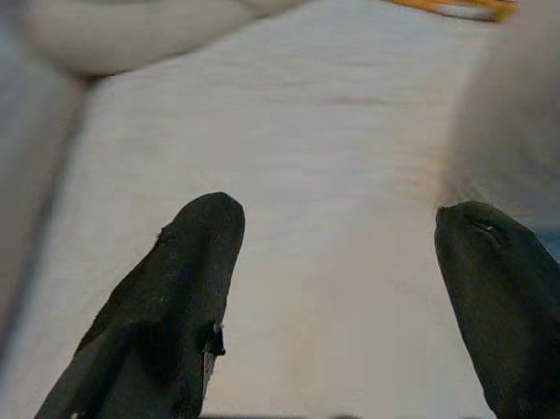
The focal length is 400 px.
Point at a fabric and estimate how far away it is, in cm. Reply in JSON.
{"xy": [92, 38], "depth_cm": 86.5}
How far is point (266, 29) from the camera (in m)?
0.889
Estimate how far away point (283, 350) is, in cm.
29.3
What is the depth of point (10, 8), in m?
0.831
